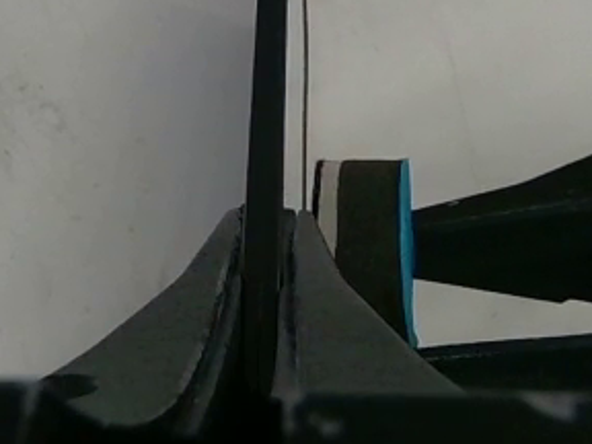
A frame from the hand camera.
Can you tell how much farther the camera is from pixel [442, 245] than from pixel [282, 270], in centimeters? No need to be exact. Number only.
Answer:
7
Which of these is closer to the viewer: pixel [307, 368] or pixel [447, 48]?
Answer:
pixel [307, 368]
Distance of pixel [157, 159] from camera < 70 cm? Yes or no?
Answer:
yes
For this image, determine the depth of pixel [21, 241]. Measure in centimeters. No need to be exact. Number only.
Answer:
34
